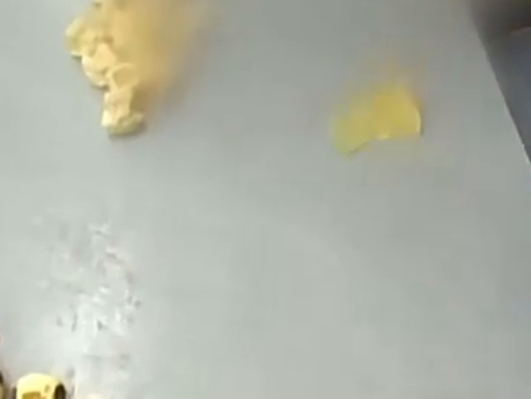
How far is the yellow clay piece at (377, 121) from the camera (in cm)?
34.0
